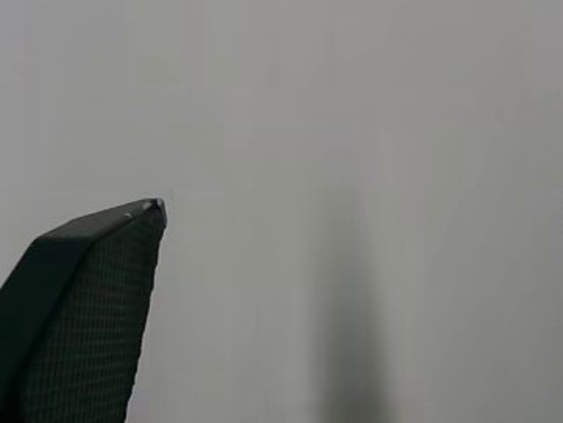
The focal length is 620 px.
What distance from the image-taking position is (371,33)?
0.22 meters

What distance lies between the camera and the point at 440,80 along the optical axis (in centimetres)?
20.6

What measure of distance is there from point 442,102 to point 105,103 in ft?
0.39

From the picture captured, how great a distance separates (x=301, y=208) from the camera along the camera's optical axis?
19.4 centimetres

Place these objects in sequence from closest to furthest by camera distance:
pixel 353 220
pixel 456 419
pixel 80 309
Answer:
1. pixel 80 309
2. pixel 456 419
3. pixel 353 220

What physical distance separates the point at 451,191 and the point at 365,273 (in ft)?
0.12

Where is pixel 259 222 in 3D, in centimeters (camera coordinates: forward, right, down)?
(19.4, -0.6, 0.3)

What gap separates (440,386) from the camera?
0.543 feet

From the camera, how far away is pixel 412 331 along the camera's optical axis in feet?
0.57

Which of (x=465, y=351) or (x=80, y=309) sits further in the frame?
(x=465, y=351)

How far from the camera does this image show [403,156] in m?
0.20

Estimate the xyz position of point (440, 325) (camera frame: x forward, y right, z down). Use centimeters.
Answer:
(17.2, 4.4, 3.1)

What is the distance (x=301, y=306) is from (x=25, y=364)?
0.12 metres

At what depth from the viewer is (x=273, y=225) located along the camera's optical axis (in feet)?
0.63

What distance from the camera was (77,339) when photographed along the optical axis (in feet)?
0.23

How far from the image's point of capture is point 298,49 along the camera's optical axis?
0.22 metres

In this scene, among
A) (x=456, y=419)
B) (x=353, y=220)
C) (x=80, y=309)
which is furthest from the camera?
(x=353, y=220)

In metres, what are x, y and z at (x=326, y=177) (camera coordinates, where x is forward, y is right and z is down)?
(0.197, 0.015, -0.011)

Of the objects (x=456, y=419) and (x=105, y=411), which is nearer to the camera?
(x=105, y=411)

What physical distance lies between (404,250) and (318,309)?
3.1cm

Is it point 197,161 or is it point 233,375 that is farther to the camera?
point 197,161

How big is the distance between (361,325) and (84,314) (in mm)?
115
